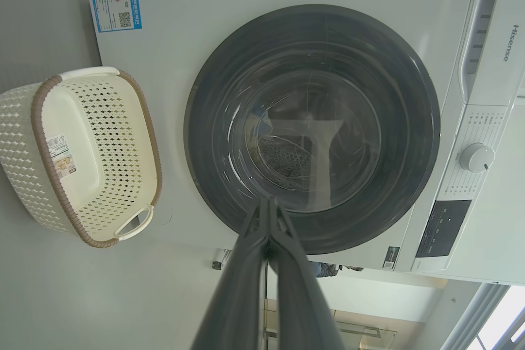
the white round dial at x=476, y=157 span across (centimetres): 5
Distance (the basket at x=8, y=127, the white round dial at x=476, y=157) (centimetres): 69
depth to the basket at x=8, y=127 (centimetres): 28
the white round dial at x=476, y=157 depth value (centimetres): 39
